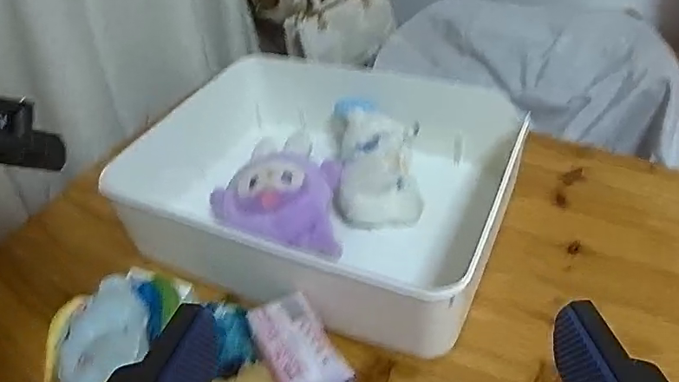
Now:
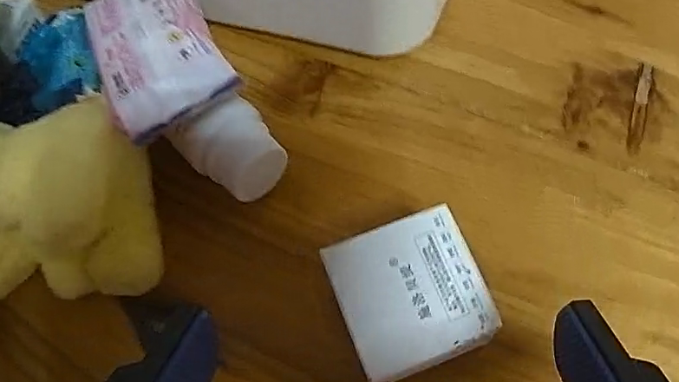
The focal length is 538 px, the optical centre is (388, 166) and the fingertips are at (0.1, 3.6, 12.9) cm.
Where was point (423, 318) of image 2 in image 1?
out of view
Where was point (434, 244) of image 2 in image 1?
out of view
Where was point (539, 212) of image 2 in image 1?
out of view
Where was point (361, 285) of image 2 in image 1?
out of view
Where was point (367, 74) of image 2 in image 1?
[415, 367]
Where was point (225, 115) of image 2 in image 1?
out of view
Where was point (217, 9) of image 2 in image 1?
[323, 319]
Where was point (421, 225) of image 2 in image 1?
out of view
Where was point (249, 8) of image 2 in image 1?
[346, 324]
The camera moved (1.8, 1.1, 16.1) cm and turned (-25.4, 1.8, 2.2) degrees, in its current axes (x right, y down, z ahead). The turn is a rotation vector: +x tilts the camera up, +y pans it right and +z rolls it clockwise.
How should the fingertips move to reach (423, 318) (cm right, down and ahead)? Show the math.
In image 1: out of view, so can't triangulate
Depth by eye ≈ 14.1 cm
Right of the camera = (x - centre x) · depth / focal length = (423 - 388) · 14.1 / 538 = 0.9 cm
Down from the camera = (y - centre y) · depth / focal length = (318 - 166) · 14.1 / 538 = 4.0 cm
From the fingertips = (right, down, depth) - fingertips = (0.9, 4.0, 14.1) - (0.1, 3.6, 12.9) = (0.8, 0.4, 1.2) cm
Between the fingers? maybe
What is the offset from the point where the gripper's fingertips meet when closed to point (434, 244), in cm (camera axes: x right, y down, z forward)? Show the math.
In image 1: out of view, so can't triangulate
Depth by eye ≈ 15.0 cm
Right of the camera = (x - centre x) · depth / focal length = (434 - 388) · 15.0 / 538 = 1.3 cm
Down from the camera = (y - centre y) · depth / focal length = (244 - 166) · 15.0 / 538 = 2.2 cm
From the fingertips = (right, down, depth) - fingertips = (1.3, 2.2, 15.0) - (0.1, 3.6, 12.9) = (1.2, -1.4, 2.1) cm
Between the fingers? no
